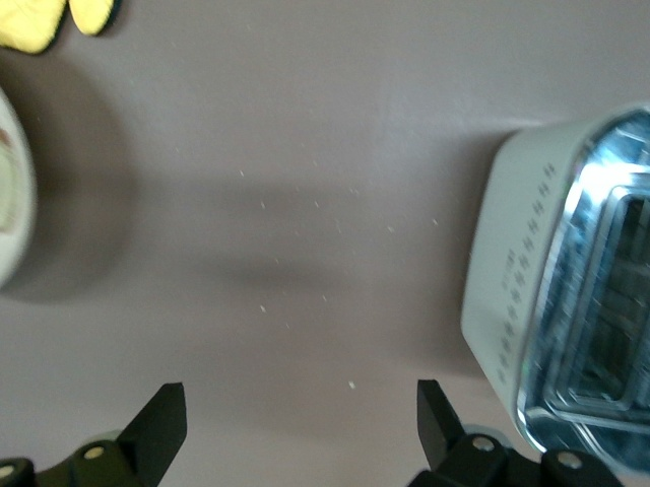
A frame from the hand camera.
Operator: how far forward along the tool axis is the toaster at 556,320 relative to the finger tips
I need it in m. Digits only.
Robot: 0.090
Operator: left or right to line up w/ the toaster at 556,320?
Robot: right
